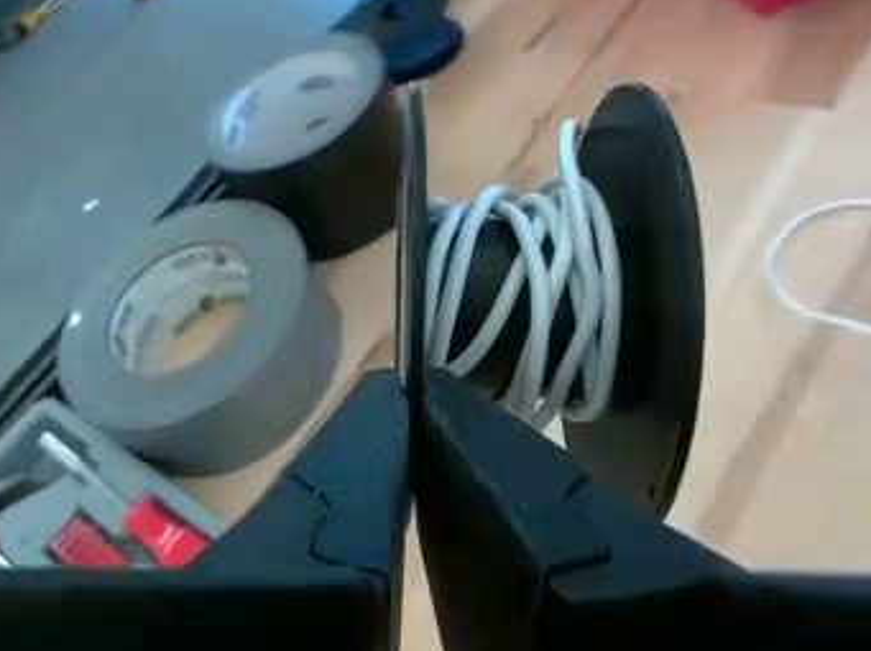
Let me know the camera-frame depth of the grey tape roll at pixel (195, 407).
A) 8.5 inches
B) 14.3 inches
B
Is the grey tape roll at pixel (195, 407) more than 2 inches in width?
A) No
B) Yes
B
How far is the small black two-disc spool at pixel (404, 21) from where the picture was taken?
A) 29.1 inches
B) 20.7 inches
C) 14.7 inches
B
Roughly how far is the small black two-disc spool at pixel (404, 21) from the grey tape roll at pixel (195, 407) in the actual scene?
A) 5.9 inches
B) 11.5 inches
B
